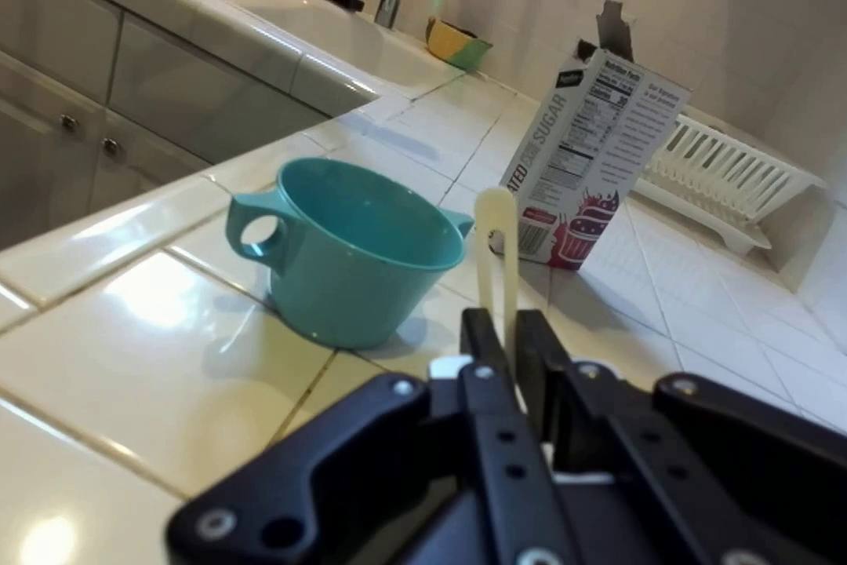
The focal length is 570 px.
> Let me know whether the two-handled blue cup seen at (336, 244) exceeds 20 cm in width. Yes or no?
No
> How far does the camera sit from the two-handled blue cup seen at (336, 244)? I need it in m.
0.236
